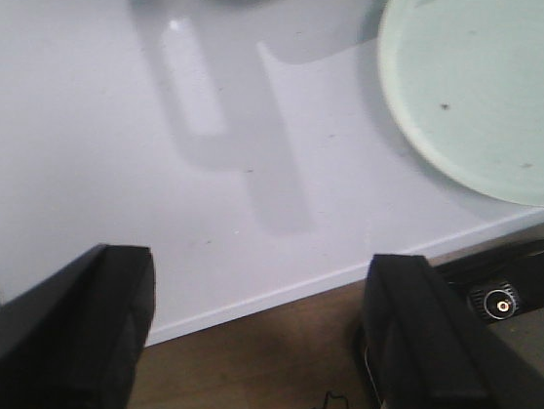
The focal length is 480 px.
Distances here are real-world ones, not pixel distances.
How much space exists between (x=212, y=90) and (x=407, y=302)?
0.923ft

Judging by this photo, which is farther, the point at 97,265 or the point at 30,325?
the point at 97,265

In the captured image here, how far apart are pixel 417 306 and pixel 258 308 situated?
256 millimetres

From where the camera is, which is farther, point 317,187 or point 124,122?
point 124,122

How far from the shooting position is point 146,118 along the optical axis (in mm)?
354

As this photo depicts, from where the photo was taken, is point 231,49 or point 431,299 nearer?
point 431,299

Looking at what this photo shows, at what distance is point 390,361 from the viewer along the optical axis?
94mm

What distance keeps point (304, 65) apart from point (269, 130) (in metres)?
0.052

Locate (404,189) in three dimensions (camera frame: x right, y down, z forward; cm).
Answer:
(8.8, -1.0, 32.2)

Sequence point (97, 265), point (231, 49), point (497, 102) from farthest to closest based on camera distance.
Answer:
point (231, 49) → point (497, 102) → point (97, 265)

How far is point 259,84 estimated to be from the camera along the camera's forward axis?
341 millimetres

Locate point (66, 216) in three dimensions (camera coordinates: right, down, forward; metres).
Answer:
(-0.155, 0.009, 0.361)

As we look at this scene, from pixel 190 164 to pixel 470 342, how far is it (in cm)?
28.4

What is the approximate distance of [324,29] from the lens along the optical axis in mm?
335

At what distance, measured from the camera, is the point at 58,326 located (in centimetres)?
8.4

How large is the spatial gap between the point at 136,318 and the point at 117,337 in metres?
0.013

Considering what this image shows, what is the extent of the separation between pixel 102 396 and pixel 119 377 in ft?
0.033

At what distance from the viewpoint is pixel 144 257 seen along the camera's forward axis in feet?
0.354

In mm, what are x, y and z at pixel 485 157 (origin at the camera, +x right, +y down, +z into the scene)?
(137, -30, 311)

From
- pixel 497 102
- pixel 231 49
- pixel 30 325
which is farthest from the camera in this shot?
pixel 231 49

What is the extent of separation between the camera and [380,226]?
323 mm

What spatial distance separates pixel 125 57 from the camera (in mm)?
359

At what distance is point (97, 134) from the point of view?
360 mm
